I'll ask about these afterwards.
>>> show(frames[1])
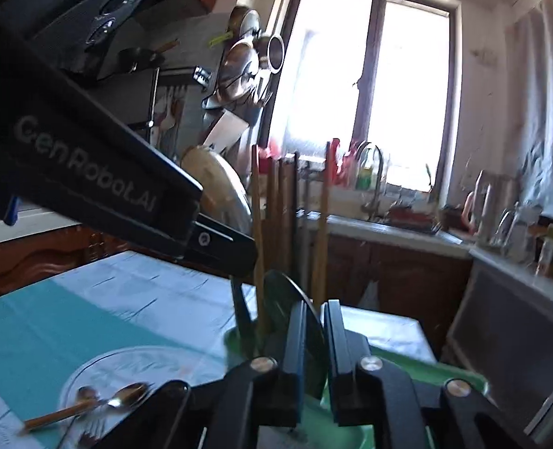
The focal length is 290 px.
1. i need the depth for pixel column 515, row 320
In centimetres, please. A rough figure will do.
49 centimeters
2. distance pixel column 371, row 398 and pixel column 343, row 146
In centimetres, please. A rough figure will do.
162 centimeters
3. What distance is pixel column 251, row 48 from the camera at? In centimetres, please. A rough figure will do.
115 centimeters
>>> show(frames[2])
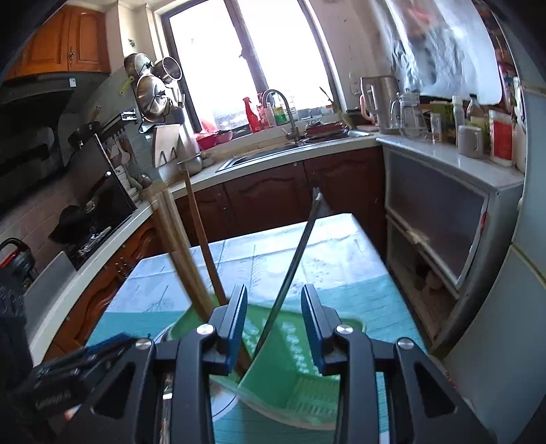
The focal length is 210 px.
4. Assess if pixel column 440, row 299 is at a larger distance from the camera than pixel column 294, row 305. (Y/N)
Y
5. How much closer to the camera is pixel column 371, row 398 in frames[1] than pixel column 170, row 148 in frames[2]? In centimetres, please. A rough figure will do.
103 centimeters
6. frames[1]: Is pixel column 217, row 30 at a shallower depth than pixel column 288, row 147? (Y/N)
Y
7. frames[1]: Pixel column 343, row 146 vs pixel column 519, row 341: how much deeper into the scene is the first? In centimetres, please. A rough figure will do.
111 centimeters
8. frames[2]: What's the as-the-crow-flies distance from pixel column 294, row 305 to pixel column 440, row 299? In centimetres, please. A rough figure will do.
74 centimeters
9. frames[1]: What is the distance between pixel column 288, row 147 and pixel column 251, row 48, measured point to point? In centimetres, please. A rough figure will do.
66 centimeters
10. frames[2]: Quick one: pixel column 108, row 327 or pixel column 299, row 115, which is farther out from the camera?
Pixel column 299, row 115
